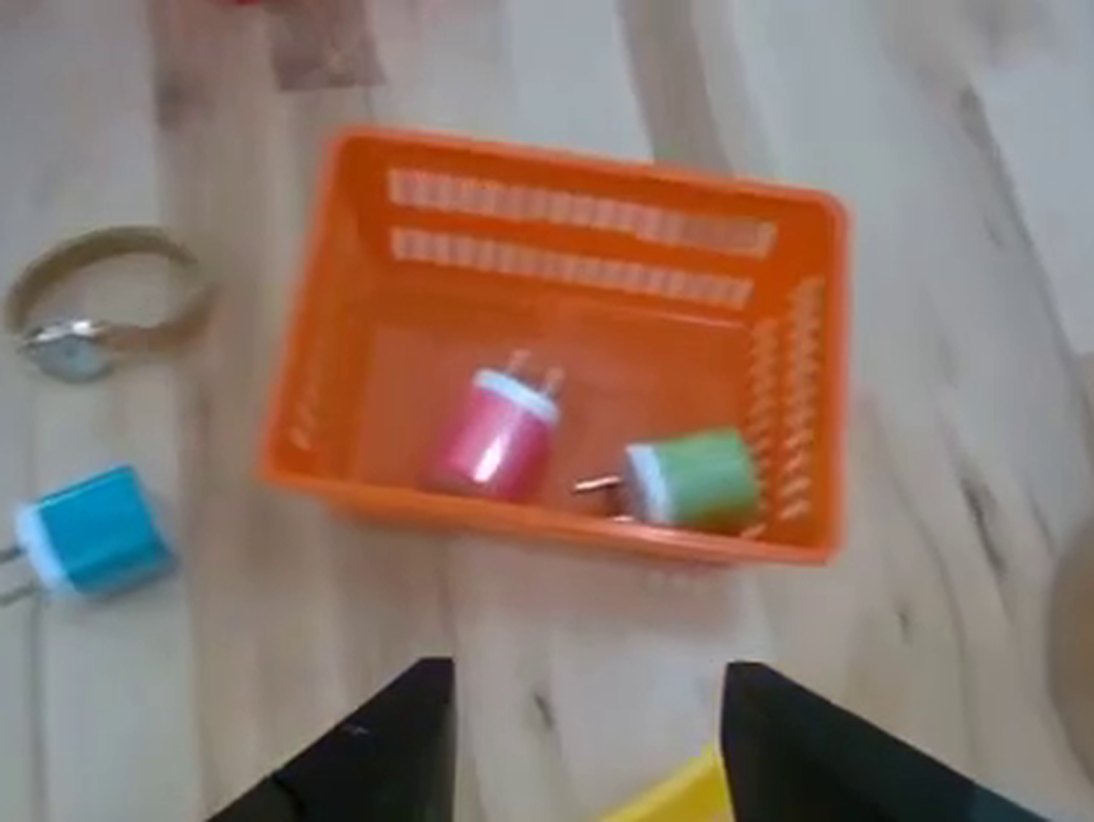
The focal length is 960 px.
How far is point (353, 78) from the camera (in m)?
0.35
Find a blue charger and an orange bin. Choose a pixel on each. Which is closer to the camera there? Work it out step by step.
Blue charger: at (90, 542), depth ≈ 26.7 cm
Orange bin: at (654, 276), depth ≈ 31.2 cm
Depths: 26.7 < 31.2
Closer: blue charger
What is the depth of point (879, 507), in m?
0.32
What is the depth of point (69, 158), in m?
0.34
